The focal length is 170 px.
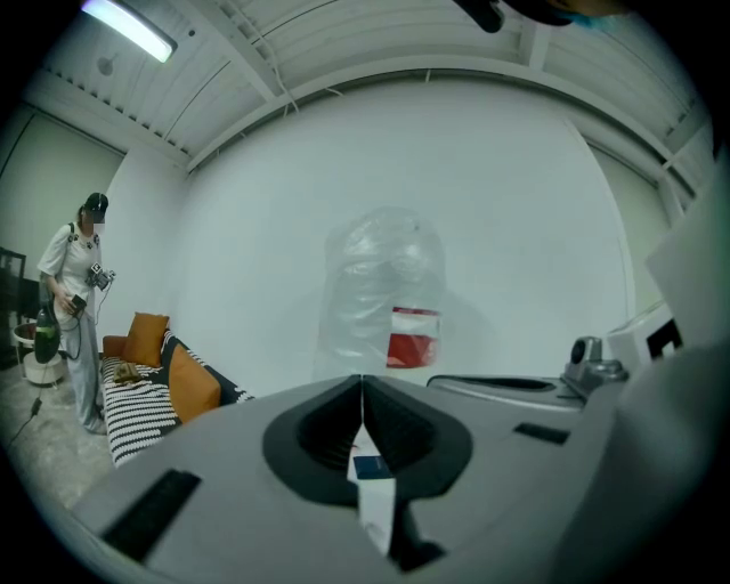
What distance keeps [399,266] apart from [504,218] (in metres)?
0.54

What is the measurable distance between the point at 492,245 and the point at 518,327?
0.28 m

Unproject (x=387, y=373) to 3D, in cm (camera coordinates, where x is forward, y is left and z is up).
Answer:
(26.0, -3.7, -13.0)

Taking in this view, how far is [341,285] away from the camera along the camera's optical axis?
303mm

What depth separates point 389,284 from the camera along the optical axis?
0.910ft

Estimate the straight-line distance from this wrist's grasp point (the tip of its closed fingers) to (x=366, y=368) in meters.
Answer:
0.17

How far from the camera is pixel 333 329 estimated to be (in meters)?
0.30

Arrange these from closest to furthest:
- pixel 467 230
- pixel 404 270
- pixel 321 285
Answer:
pixel 404 270
pixel 467 230
pixel 321 285

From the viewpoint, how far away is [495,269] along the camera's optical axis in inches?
18.94

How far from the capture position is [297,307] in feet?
2.19

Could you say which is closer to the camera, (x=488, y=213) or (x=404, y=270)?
(x=404, y=270)

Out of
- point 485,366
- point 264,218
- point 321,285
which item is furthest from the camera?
point 264,218

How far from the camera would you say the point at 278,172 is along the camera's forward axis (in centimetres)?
86.6

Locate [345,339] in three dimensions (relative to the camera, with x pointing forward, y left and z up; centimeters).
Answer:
(28.6, 3.3, -7.9)

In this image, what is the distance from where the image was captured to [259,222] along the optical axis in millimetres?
827

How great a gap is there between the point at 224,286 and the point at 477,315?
1234 millimetres

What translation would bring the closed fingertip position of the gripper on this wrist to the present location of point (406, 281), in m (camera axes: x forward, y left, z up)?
(0.170, -0.062, 0.073)

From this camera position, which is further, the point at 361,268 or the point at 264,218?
the point at 264,218

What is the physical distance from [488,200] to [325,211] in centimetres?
66.0

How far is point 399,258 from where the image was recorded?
28.4cm

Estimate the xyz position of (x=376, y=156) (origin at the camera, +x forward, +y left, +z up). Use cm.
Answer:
(67.6, -5.8, 63.3)

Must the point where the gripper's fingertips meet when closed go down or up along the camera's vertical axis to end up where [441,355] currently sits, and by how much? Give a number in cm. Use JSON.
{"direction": "down", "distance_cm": 14.2}

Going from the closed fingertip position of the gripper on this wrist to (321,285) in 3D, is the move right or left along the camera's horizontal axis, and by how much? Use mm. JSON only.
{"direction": "left", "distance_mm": 175}

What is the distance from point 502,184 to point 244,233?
1.29m

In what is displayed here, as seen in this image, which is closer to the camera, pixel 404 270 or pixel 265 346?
pixel 404 270

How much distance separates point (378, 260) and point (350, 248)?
57 mm

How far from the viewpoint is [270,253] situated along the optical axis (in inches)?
29.90
